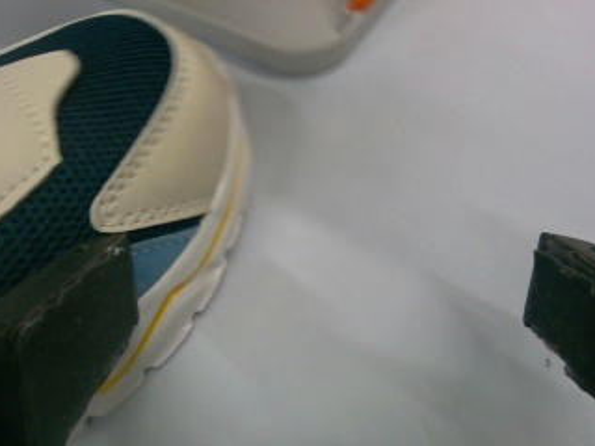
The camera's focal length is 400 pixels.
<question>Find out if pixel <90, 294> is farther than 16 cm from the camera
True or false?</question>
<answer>False.</answer>
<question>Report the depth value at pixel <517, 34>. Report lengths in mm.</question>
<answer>157 mm.</answer>
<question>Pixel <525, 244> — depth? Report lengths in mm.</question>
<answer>121 mm.</answer>
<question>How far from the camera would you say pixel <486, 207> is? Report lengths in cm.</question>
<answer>13 cm.</answer>
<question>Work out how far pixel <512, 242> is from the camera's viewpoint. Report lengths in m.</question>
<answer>0.12 m.</answer>
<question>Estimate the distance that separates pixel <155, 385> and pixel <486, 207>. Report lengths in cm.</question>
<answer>11 cm.</answer>
